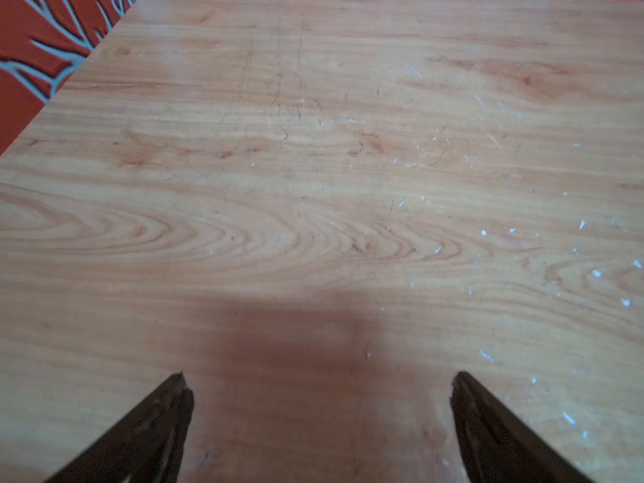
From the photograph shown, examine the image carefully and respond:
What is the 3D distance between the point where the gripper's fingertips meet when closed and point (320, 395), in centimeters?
4.4

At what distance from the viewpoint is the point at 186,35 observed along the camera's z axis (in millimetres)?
285

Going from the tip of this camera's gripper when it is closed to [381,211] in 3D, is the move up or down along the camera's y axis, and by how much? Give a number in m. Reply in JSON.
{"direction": "up", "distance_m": 0.066}

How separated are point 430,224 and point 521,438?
12.4 centimetres

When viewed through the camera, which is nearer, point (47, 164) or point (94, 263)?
point (94, 263)

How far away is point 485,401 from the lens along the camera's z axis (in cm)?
8.1

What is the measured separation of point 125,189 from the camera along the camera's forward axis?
0.191 m

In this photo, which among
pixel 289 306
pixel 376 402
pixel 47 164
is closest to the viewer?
pixel 376 402

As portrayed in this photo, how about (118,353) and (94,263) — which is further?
(94,263)

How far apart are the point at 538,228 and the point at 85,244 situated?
29.1 cm

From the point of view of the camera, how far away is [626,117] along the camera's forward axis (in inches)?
8.71

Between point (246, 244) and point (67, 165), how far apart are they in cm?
16.2

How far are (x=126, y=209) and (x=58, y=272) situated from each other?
0.168ft

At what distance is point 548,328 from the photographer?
14.9cm

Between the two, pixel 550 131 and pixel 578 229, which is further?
pixel 550 131

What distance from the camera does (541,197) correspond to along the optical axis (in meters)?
0.187

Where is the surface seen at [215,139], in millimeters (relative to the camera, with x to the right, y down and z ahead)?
(-85, -77, 212)

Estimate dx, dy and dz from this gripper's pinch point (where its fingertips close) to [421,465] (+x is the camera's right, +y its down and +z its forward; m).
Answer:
(0.046, 0.044, 0.026)

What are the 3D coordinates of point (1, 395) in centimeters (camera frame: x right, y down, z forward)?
(-16.1, 7.2, 13.4)

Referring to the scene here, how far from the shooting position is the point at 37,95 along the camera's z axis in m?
0.234

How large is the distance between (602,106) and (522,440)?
28.6 centimetres

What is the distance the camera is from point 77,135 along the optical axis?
21.7 cm

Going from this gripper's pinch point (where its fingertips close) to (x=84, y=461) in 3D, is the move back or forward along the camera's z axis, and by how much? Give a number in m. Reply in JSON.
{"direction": "back", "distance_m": 0.038}

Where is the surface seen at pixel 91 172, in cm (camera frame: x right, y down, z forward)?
(-17.4, -4.9, 19.8)

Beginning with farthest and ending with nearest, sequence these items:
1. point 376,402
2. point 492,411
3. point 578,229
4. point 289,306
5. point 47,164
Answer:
1. point 47,164
2. point 578,229
3. point 289,306
4. point 376,402
5. point 492,411

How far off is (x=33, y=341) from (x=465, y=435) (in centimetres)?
21.1

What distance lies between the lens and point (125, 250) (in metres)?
0.169
